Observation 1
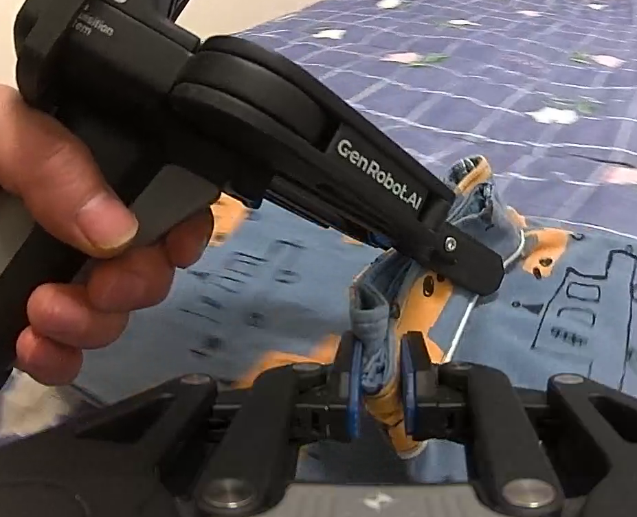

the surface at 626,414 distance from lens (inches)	2.8
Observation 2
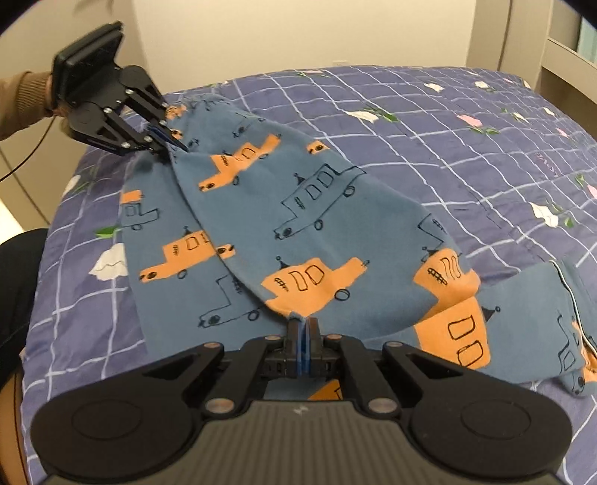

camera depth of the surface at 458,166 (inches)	11.5
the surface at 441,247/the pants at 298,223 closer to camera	surface at 441,247
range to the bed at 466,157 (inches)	12.0
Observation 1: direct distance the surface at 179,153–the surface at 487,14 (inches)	33.9
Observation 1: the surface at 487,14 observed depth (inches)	32.1
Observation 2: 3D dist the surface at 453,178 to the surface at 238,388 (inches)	12.4
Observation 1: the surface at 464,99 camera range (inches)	19.7
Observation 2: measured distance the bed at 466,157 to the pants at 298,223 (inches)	10.1
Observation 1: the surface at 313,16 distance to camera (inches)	33.0
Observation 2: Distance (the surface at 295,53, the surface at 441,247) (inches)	52.5
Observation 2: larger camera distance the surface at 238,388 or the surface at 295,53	surface at 295,53
